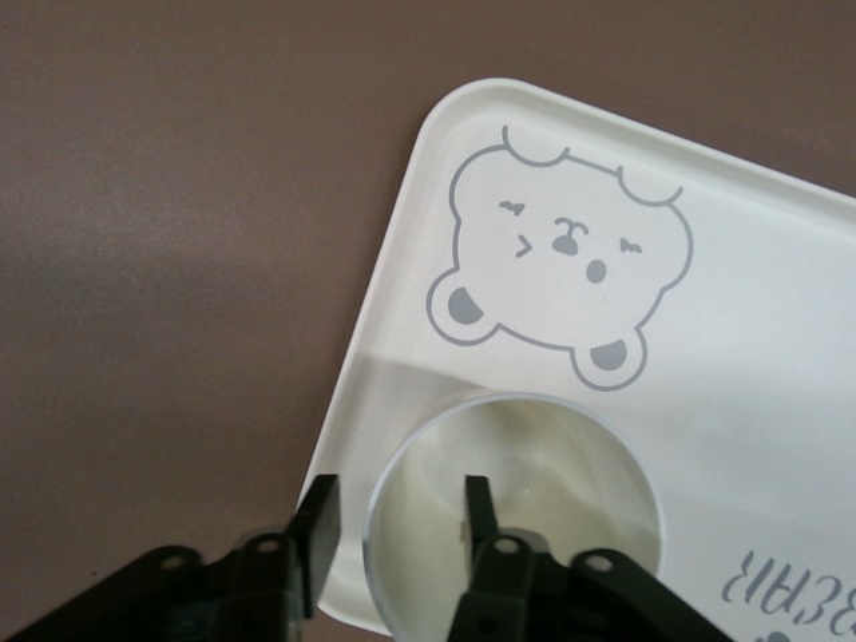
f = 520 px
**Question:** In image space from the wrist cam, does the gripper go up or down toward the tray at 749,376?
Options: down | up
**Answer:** up

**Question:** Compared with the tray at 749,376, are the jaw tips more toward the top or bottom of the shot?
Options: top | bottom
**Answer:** bottom

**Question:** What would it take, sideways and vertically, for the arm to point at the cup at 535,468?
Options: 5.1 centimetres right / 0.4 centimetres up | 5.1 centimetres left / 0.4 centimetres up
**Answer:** 5.1 centimetres right / 0.4 centimetres up

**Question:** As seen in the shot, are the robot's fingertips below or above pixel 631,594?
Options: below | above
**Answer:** above

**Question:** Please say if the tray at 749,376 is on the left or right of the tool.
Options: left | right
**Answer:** right

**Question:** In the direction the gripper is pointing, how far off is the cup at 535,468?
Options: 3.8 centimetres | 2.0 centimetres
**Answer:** 3.8 centimetres

